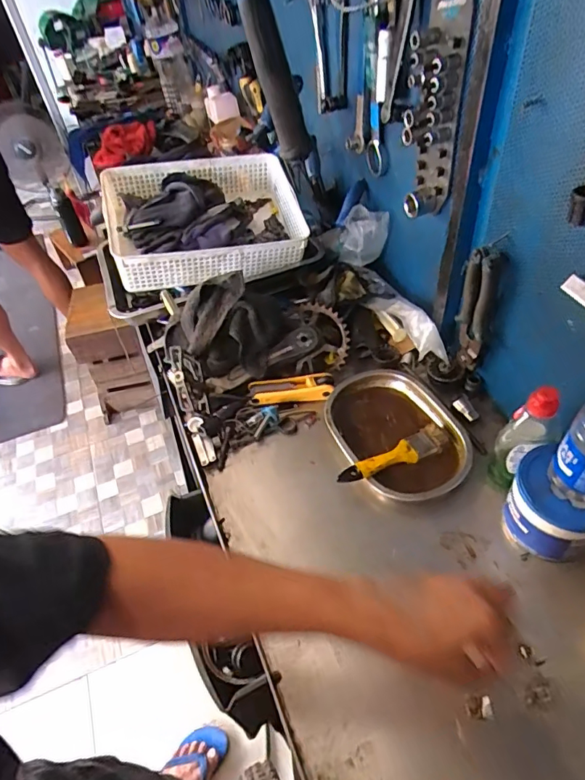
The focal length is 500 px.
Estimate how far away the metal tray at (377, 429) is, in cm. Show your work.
Opposite edges: (347, 378), (447, 493)
True size across the line of sight ≈ 21.6 cm
Size in the image = sqrt((447 - 347)^2 + (493 - 378)^2) = 152 px
Distance from the camera = focal length * true size / size in the image = 500 * 21.6 / 152 = 71.1 cm
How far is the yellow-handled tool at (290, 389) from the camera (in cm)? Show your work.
Opposite edges: (250, 396), (333, 385)
True size across the line of sight ≈ 13.0 cm
Size in the image = sqrt((333 - 250)^2 + (396 - 385)^2) = 84 px
Distance from the camera = focal length * true size / size in the image = 500 * 13.0 / 84 = 77.4 cm
